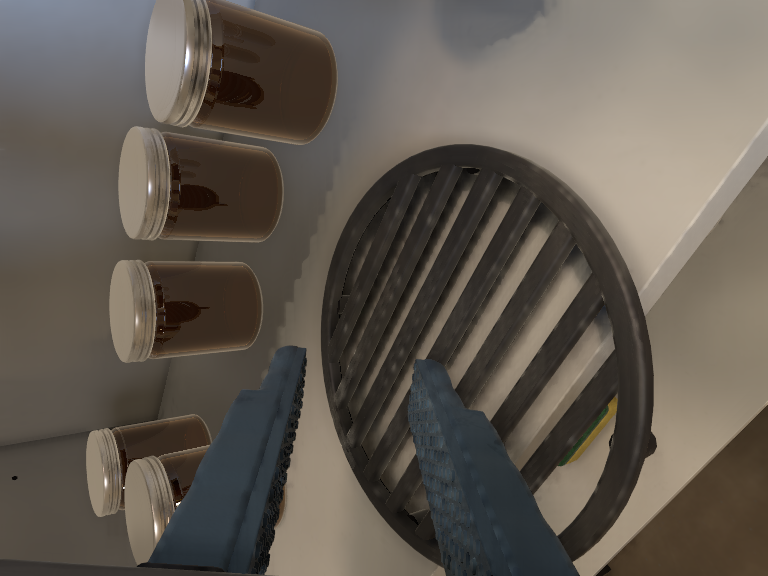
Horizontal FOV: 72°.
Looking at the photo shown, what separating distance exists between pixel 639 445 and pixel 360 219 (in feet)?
0.526

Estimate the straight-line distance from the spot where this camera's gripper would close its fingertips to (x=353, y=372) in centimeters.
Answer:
7.0

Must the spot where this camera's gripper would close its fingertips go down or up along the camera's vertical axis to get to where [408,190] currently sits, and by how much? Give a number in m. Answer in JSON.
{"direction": "up", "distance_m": 0.080}

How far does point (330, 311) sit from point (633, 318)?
166 mm

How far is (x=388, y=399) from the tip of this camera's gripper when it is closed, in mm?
80

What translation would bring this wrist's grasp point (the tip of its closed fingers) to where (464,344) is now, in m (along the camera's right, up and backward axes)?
(0.046, 0.011, -0.033)

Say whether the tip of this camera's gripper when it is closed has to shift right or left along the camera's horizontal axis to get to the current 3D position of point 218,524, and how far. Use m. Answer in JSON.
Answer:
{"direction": "left", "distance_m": 0.020}

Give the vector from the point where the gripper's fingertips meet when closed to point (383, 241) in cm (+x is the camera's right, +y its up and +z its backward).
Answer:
(1.0, 5.8, -4.8)

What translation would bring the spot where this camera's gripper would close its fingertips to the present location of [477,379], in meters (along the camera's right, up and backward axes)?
(0.047, 0.000, -0.005)

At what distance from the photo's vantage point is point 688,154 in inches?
6.47

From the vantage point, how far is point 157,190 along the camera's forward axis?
1.007 feet

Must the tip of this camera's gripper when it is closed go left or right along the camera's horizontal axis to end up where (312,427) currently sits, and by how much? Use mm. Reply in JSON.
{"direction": "left", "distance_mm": 36}

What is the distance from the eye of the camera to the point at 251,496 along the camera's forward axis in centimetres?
10.6

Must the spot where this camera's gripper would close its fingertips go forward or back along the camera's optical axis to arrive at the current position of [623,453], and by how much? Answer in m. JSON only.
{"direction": "back", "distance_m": 0.041}

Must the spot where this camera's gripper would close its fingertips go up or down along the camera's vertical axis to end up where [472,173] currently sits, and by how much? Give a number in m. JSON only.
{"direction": "up", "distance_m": 0.082}

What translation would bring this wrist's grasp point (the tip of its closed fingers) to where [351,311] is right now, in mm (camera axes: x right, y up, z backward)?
(-7, 24, -69)

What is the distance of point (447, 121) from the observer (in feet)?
0.797

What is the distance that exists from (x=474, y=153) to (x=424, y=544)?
16.9cm

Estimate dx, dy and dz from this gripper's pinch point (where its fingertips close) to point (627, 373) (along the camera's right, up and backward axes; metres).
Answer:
(0.084, 0.010, 0.042)

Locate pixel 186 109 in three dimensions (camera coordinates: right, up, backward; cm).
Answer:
(-10.0, 9.0, -26.9)
